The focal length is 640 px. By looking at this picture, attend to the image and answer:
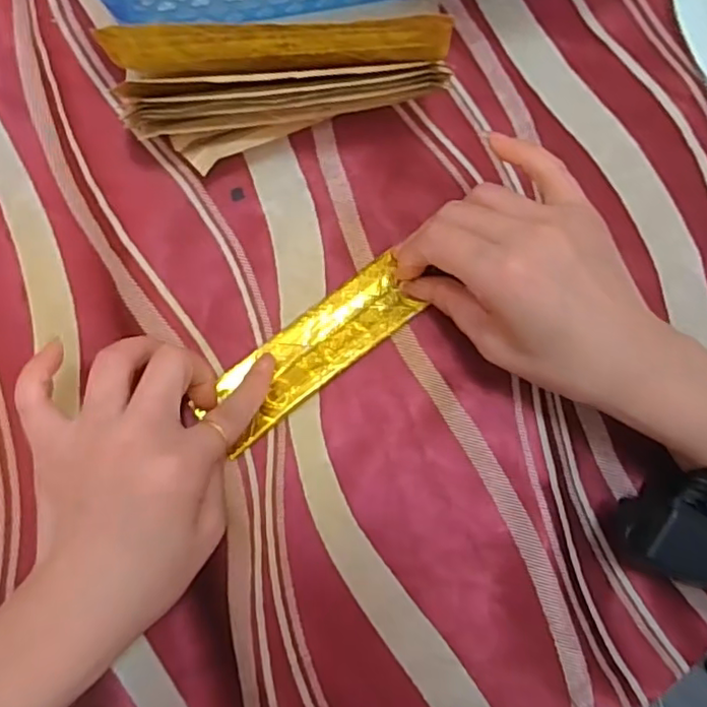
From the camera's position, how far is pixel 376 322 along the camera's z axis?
32.3cm

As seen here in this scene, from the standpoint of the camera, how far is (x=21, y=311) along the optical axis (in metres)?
0.32

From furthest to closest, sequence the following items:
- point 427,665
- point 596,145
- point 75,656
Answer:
point 596,145 → point 427,665 → point 75,656

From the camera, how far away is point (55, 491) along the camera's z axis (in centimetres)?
26.1

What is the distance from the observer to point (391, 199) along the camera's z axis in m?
0.34

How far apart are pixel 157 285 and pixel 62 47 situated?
14.1cm

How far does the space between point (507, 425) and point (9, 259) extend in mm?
265

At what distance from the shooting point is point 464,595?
12.18 inches

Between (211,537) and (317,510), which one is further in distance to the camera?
(317,510)

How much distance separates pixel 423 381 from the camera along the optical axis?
324 mm

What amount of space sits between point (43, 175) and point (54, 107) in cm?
3.6

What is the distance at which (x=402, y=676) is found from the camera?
11.85 inches

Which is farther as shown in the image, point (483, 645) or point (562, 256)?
point (483, 645)

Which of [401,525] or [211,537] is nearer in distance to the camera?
[211,537]

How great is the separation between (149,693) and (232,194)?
24.5 cm

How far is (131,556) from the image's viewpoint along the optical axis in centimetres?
25.1

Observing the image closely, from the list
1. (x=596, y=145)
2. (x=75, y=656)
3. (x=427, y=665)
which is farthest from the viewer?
(x=596, y=145)

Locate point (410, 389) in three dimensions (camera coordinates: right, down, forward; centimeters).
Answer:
(2.9, 1.8, 32.4)

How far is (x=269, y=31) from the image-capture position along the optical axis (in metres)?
0.28

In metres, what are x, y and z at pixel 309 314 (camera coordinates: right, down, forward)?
(-0.022, -0.020, 0.324)

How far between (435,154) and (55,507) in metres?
0.25

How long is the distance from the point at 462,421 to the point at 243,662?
0.507ft

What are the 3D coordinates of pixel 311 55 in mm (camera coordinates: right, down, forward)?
(-19, -134, 288)
